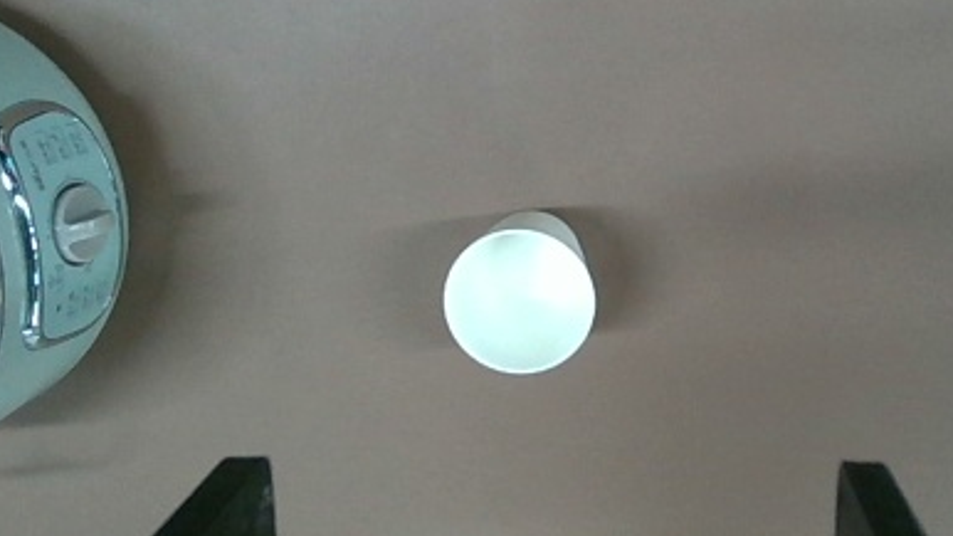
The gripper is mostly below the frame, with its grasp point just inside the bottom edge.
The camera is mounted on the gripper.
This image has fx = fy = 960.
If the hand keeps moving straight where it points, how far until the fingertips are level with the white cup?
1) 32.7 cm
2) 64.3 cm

1

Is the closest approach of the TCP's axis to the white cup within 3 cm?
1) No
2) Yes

1

